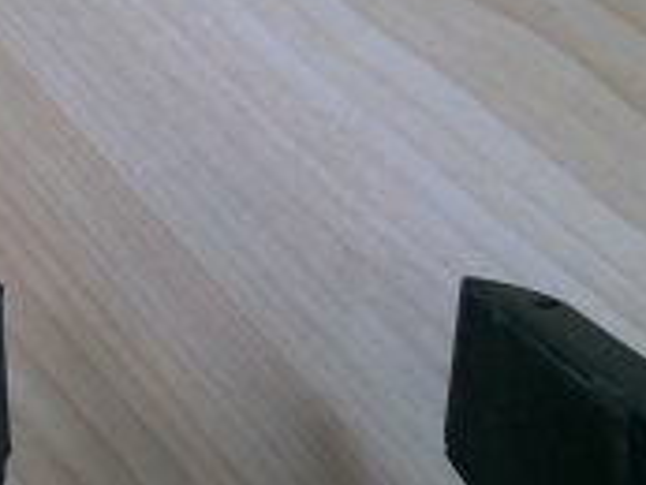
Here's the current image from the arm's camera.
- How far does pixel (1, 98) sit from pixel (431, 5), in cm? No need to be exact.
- The estimated distance from pixel (1, 98) to pixel (431, 5) is 8 cm.
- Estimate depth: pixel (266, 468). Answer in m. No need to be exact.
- The camera sees pixel (266, 468) at a depth of 0.12 m.
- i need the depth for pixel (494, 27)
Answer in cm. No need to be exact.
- The estimated depth of pixel (494, 27) from the camera is 16 cm.
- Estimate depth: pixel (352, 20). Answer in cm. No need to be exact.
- From the viewpoint of this photo, pixel (352, 20) is 15 cm away.
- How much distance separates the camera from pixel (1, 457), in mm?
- In this image, the depth of pixel (1, 457) is roughly 108 mm.
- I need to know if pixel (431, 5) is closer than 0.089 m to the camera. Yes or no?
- no
